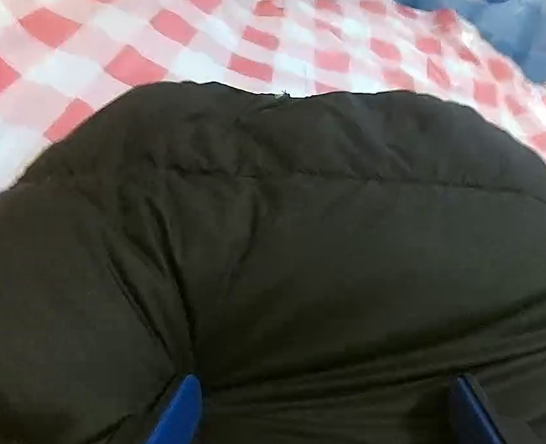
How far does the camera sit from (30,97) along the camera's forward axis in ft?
0.849

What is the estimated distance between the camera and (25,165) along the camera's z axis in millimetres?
225

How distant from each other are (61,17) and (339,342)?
0.402 m

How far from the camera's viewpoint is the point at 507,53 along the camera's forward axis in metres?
1.054

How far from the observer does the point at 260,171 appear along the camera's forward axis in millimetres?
148

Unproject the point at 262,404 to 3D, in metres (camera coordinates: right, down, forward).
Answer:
(-0.004, 0.054, 0.111)

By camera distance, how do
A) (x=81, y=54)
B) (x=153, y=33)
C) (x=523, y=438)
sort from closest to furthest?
1. (x=523, y=438)
2. (x=81, y=54)
3. (x=153, y=33)

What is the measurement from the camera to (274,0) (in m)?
0.658

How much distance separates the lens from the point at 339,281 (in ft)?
0.395

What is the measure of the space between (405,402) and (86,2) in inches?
18.34

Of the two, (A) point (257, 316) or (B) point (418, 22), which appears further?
(B) point (418, 22)

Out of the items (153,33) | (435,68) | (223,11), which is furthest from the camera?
(435,68)

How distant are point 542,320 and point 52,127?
31.1 cm

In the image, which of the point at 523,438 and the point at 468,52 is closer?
the point at 523,438

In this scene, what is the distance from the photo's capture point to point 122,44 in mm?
363

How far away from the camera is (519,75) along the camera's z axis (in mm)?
780

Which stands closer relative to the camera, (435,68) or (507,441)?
(507,441)

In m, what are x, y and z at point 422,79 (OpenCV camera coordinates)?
(0.241, -0.246, 0.616)

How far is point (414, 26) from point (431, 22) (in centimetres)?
8.7

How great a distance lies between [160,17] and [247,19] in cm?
18.5

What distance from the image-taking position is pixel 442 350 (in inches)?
4.44

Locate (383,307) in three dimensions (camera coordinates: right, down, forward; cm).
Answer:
(3.3, 2.5, 11.6)

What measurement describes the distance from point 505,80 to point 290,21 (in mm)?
488
